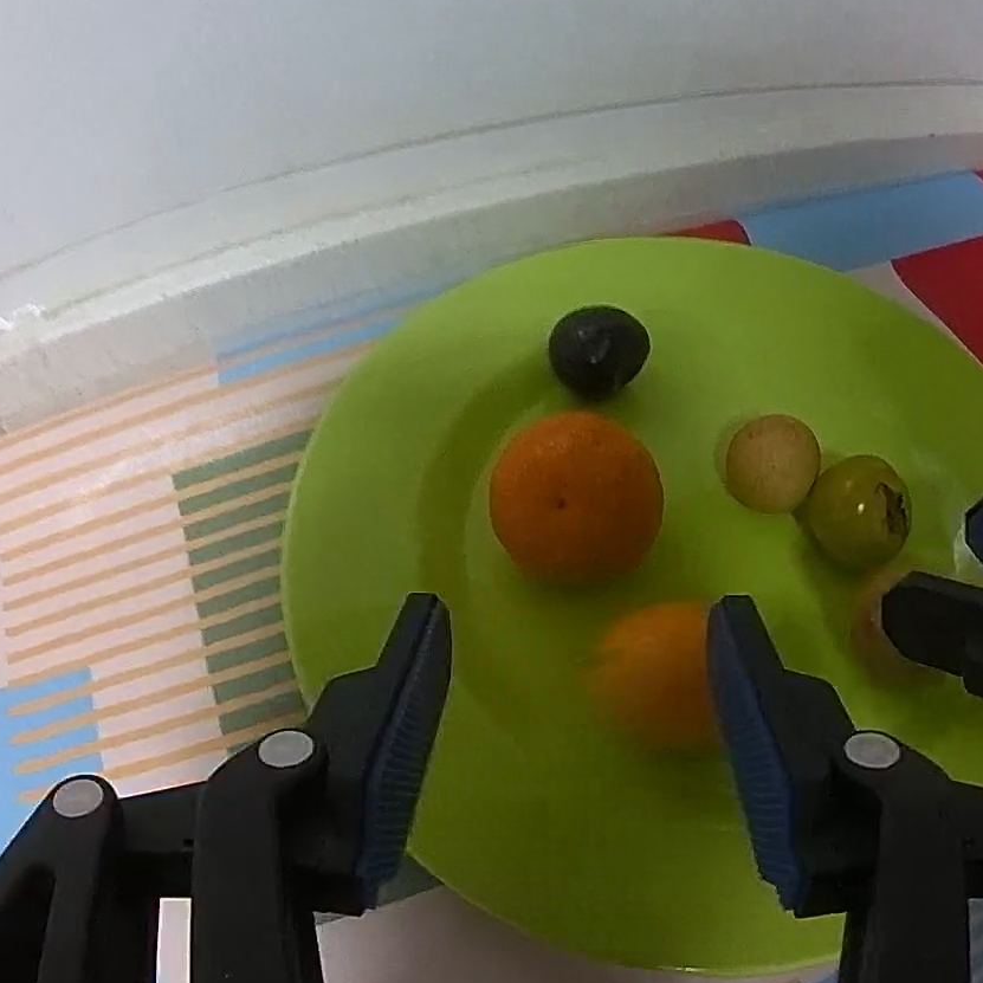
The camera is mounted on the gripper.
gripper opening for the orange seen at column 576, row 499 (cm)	4.0
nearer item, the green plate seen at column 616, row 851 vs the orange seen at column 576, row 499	green plate
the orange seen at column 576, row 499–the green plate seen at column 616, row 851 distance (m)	0.076
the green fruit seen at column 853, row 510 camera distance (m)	0.171
